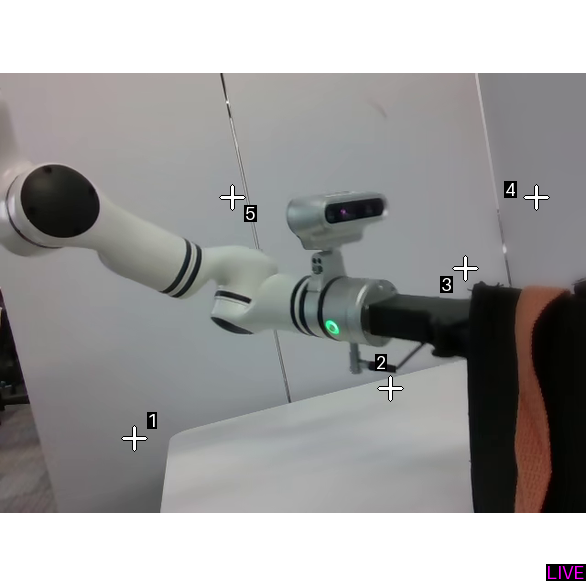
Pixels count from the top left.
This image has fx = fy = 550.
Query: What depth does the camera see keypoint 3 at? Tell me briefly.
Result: 98.1 centimetres, roughly.
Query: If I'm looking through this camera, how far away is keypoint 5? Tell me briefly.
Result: 90.1 centimetres.
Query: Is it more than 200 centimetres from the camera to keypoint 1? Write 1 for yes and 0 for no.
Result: 0
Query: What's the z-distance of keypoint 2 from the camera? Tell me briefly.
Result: Somewhere near 88.6 centimetres.
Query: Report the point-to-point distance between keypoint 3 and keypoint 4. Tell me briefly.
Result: About 16.3 centimetres apart.
